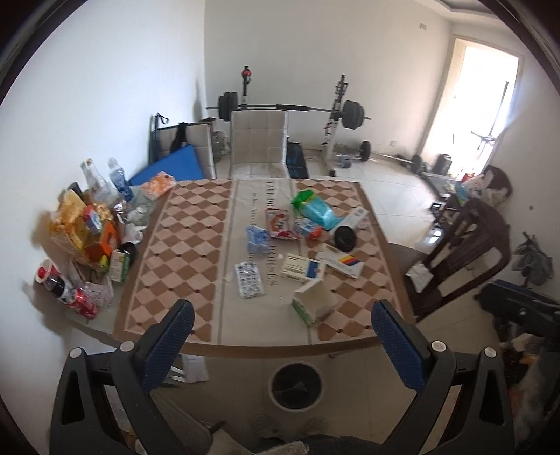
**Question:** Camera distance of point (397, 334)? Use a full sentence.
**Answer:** The distance from the camera to point (397, 334) comes out to 8.1 centimeters.

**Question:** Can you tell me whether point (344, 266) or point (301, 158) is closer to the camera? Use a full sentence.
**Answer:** The nearer to the camera, of point (344, 266) and point (301, 158), is point (344, 266).

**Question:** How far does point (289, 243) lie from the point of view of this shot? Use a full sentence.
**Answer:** Point (289, 243) sits 66.6 centimeters from the camera.

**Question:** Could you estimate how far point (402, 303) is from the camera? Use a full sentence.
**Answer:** Relative to the camera, point (402, 303) sits at a depth of 54.5 centimeters.

